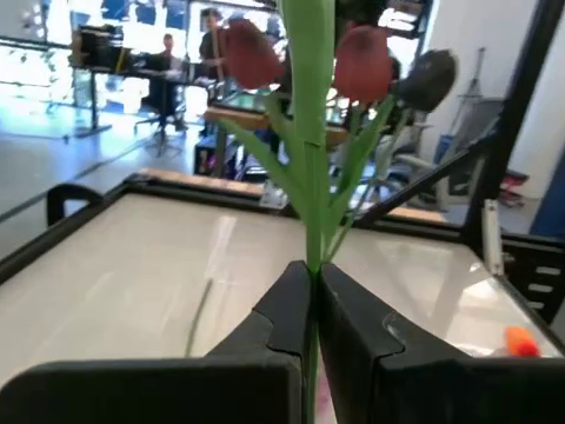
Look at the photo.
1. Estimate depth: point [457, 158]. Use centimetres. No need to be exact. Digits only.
74
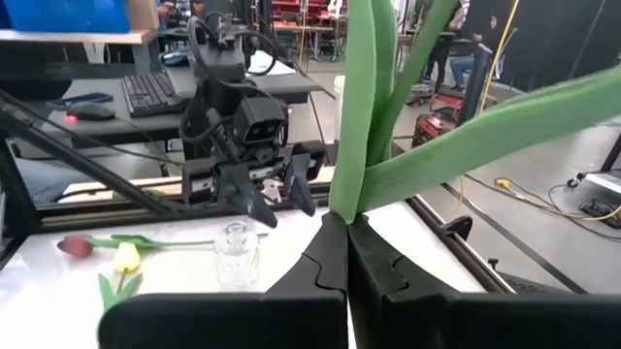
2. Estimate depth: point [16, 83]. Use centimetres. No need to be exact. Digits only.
206
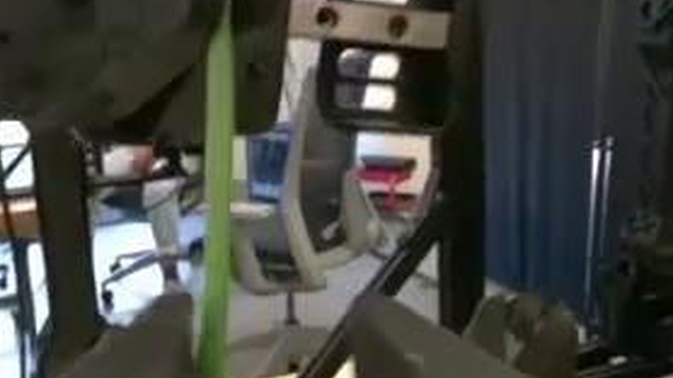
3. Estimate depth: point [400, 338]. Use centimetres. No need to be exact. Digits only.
9
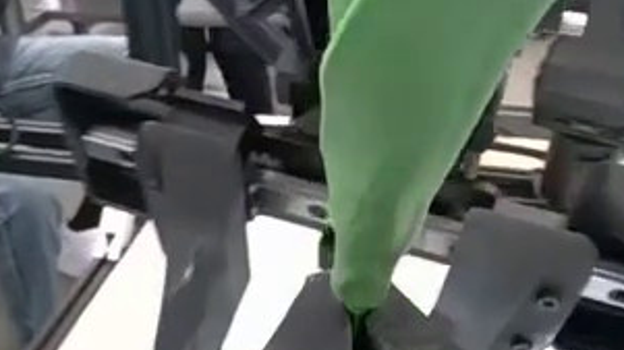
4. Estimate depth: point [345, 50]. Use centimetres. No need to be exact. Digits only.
8
